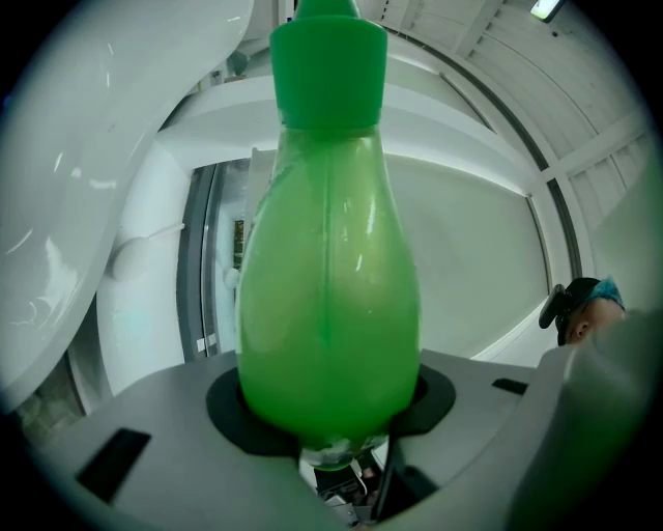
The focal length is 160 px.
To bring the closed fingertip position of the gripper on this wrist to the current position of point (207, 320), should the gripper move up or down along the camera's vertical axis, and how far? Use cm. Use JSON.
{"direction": "down", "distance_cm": 19.8}

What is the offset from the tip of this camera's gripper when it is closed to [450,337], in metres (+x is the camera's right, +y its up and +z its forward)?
(0.390, -0.189, 0.305)

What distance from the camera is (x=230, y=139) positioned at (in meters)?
0.413

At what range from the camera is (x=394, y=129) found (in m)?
0.423

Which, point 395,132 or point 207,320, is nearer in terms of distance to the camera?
point 395,132

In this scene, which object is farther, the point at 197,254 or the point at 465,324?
the point at 197,254

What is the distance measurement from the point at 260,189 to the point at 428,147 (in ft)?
2.151

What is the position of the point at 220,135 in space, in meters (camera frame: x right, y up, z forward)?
(-0.383, 0.452, 0.384)

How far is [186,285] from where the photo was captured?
1.543 feet

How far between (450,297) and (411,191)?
39.7 cm

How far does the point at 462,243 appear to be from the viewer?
0.494m

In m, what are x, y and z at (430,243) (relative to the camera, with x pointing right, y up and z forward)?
(0.339, 0.072, 0.471)

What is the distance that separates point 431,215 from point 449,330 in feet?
1.326

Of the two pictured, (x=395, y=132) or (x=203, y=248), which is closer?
(x=395, y=132)

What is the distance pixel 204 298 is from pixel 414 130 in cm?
107.4

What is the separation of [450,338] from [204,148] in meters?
1.106

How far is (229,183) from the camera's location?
755mm

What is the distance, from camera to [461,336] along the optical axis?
420 mm

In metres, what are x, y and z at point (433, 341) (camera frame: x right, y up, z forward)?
(0.323, -0.241, 0.406)

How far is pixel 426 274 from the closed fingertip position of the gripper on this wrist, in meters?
0.448

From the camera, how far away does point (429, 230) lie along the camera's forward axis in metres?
0.481

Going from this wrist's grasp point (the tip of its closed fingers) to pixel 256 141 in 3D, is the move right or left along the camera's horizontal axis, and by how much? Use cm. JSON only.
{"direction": "left", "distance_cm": 27.2}

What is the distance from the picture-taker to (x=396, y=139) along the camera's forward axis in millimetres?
463

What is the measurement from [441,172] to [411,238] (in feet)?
1.391

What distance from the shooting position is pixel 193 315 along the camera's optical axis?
19.16 inches
